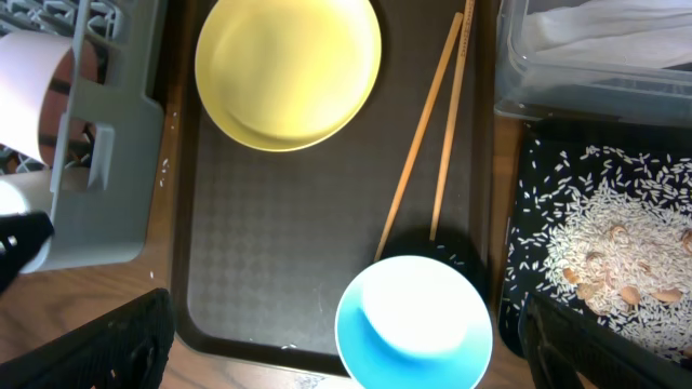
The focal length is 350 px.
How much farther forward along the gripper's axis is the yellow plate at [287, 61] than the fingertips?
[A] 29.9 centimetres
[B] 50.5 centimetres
[A]
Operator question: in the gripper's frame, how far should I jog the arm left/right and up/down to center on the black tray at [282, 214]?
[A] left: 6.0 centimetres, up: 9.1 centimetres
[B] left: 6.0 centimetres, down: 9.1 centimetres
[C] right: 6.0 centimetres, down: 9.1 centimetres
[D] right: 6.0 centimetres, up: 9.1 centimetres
[B]
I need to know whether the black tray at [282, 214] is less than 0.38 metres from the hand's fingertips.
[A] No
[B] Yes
[B]
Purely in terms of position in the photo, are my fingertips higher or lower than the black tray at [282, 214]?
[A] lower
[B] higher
[A]
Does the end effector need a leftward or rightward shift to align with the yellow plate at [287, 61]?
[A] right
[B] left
[B]
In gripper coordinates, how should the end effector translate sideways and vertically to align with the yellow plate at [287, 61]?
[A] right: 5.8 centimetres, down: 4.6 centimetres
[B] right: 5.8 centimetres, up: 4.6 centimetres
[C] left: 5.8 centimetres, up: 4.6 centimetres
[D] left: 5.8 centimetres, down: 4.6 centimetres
[C]
